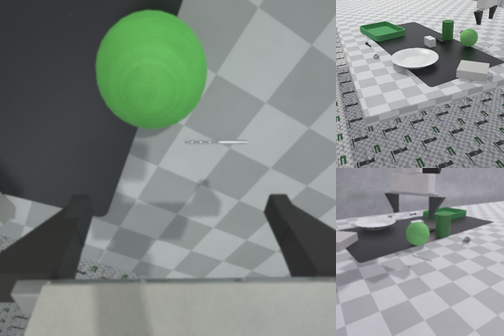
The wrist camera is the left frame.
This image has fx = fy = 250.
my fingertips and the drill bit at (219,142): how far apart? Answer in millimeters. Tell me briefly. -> 107 millimeters in a straight line.
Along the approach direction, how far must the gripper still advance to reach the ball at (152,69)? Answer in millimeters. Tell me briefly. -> 32 millimeters or so.
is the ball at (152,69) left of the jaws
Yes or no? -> yes
